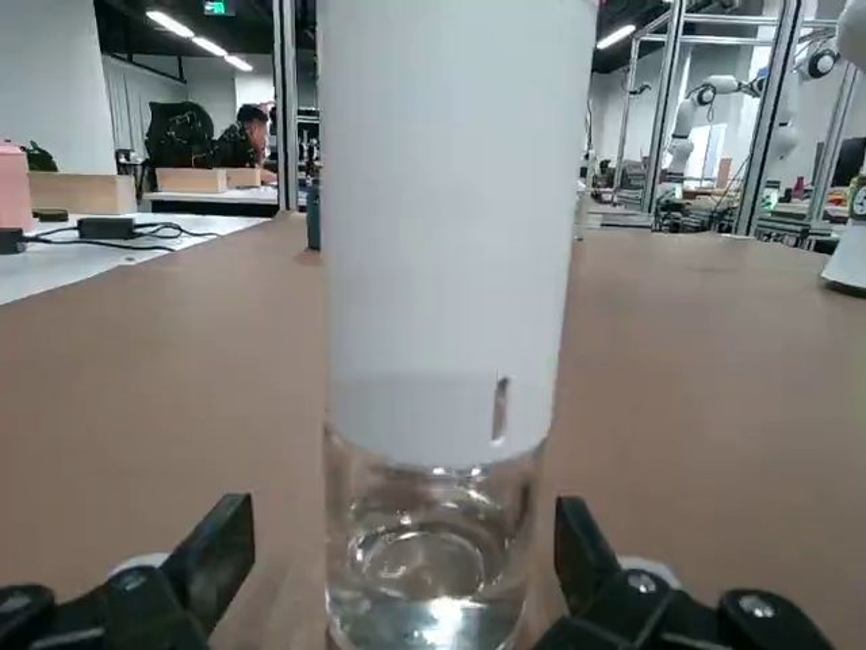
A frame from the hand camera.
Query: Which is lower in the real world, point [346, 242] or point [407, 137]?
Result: Point [346, 242].
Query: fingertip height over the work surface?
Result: 3.7 cm.
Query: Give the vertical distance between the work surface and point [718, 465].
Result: 0.0 cm.
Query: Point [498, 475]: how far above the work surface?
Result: 6.3 cm.
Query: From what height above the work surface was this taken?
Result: 13.2 cm.
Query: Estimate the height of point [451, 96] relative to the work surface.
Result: 14.5 cm.
